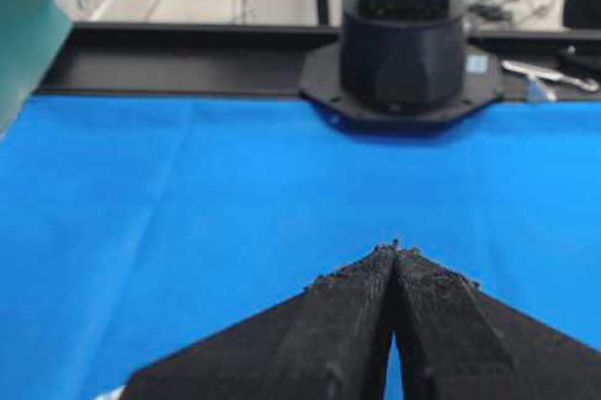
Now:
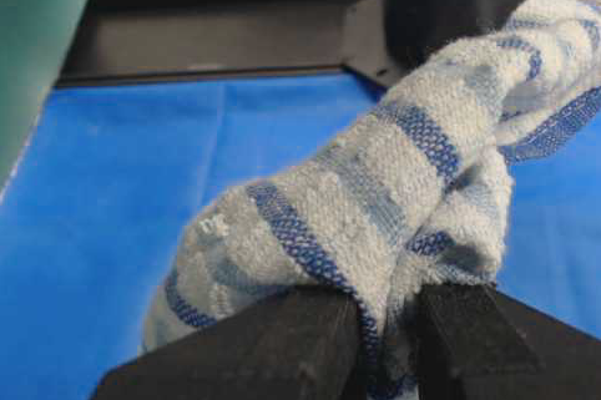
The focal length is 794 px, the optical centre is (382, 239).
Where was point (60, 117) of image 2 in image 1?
[35, 119]
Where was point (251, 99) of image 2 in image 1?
[215, 115]
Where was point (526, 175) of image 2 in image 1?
[458, 183]
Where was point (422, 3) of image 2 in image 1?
[375, 39]
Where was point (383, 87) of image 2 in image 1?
[336, 111]
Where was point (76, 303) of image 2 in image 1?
[40, 257]
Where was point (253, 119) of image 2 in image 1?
[216, 130]
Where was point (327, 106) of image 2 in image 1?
[284, 125]
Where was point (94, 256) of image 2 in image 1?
[59, 223]
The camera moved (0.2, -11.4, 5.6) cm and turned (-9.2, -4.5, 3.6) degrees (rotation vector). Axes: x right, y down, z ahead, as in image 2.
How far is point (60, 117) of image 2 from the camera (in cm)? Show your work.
In image 1: (35, 119)
Lens distortion: small
With the camera's turn undone = (35, 119) rotated by (9.2, 4.5, -3.6) degrees = (85, 11)
Shift in y = 11 − 117 = -106 px
Pixels from centre = 11 − 239 = -228 px
Depth = (focal length × move down − pixels from centre × move ahead) ÷ shift = (794 × (-11.4) − (-228) × 5.6) ÷ (-106) = (-9051.6 − (-1276.8)) ÷ (-106) = -7774.8 ÷ (-106) = 73.3 cm
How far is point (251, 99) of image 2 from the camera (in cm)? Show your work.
In image 1: (215, 115)
Lens distortion: small
With the camera's turn undone = (215, 115) rotated by (9.2, 4.5, -3.6) degrees = (263, -8)
Shift in y = -8 − 99 = -107 px
Pixels from centre = -8 − 239 = -247 px
Depth = (focal length × move down − pixels from centre × move ahead) ÷ shift = (794 × (-11.4) − (-247) × 5.6) ÷ (-107) = (-9051.6 − (-1383.2)) ÷ (-107) = -7668.4 ÷ (-107) = 71.7 cm
